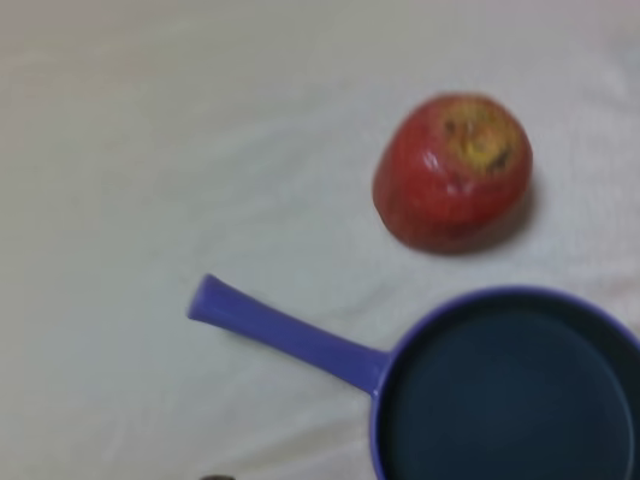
1. Grasp planning: width of the apple @ (454, 173)? (Unit: inches)
Maybe 3.2 in.
2. At what distance from the camera does the apple @ (454, 173) appear? (Unit: inches)
Estimated at 13.2 in.
3. If you stretched a string from the pan @ (508, 445) straight to the apple @ (454, 173), how long would it be? (Unit: inches)
Close to 5.6 in.
4. Give me the depth of the pan @ (508, 445). (Unit: inches)
Approximately 14.7 in.
